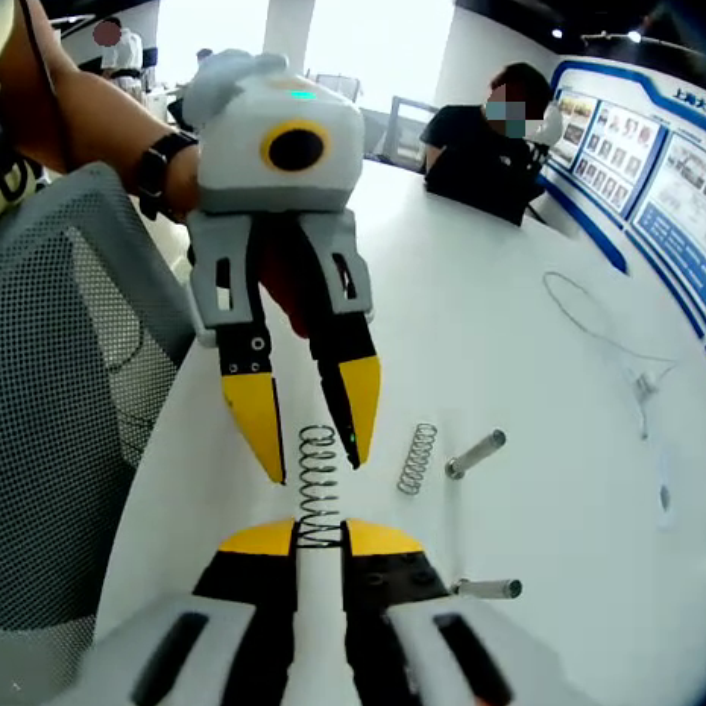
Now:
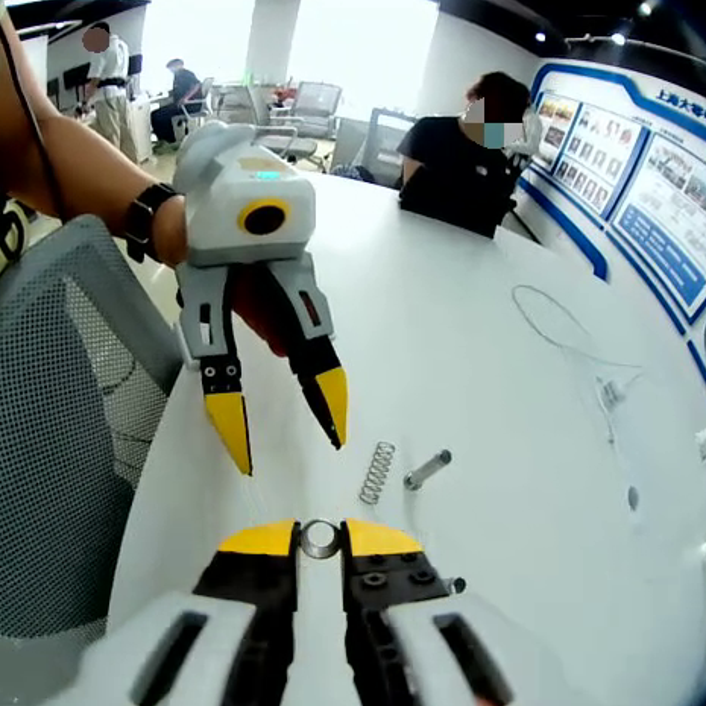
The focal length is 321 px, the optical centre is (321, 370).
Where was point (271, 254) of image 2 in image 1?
[303, 202]
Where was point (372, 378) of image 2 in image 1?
[408, 356]
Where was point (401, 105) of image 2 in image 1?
[420, 98]
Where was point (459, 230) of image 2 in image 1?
[487, 215]
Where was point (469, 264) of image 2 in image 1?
[499, 249]
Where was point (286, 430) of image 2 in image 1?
[313, 409]
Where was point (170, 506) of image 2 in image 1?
[178, 493]
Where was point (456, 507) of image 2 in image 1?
[499, 499]
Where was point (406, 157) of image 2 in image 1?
[428, 145]
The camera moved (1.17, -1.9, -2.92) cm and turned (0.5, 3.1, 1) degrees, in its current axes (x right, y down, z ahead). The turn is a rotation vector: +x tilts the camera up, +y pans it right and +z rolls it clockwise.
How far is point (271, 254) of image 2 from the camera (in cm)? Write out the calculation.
Same point in image 1: (303, 202)
Lens distortion: too large to triangulate
Depth by eye: about 19.0 cm
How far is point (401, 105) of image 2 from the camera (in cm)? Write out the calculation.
Same point in image 1: (420, 98)
Lens distortion: too large to triangulate
Depth by eye: about 262.0 cm
